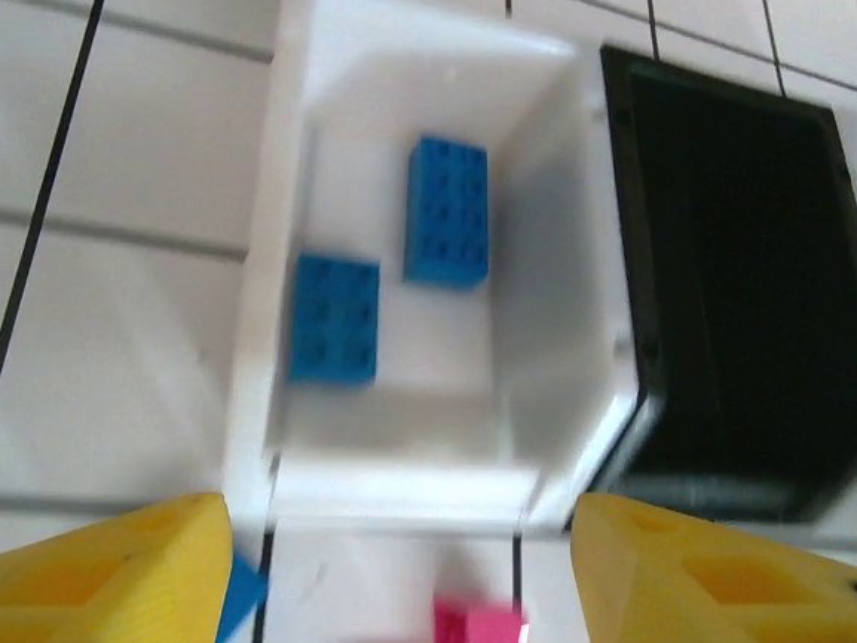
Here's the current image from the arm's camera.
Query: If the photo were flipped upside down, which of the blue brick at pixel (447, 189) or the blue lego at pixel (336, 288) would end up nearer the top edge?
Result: the blue lego
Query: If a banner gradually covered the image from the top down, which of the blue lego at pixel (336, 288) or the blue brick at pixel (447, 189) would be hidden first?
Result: the blue brick
